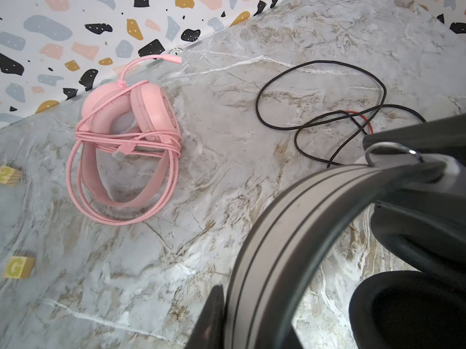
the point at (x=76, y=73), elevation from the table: 2.0 cm
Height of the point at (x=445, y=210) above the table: 26.8 cm
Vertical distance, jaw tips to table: 23.2 cm
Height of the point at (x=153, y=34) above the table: 2.9 cm
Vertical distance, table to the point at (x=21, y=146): 0.0 cm
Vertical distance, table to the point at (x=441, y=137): 26.9 cm
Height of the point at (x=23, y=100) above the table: 1.7 cm
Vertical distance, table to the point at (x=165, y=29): 2.8 cm
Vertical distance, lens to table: 33.7 cm
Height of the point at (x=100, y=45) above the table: 4.9 cm
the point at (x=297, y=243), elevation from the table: 27.5 cm
